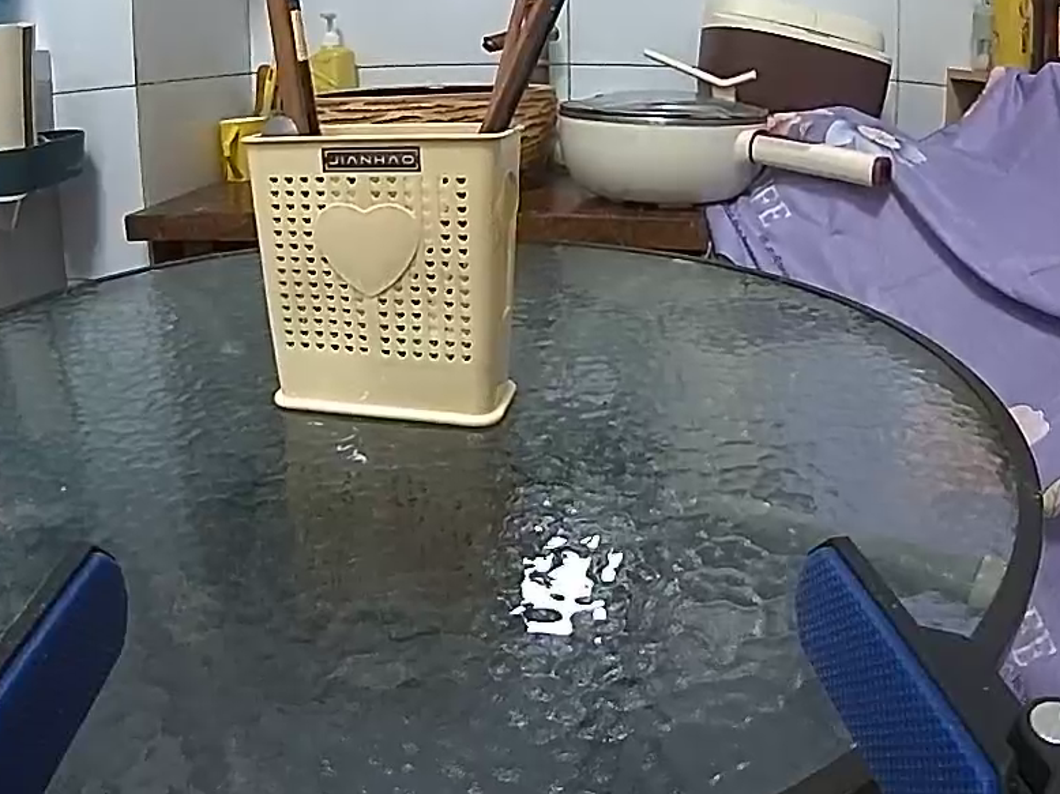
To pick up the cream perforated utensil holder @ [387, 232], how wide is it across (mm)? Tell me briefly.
It measures about 135 millimetres.

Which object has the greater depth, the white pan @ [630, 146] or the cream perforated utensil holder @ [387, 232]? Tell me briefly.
The farther one is the white pan.

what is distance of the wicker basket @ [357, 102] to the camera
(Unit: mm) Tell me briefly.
I'd say 1068 millimetres.

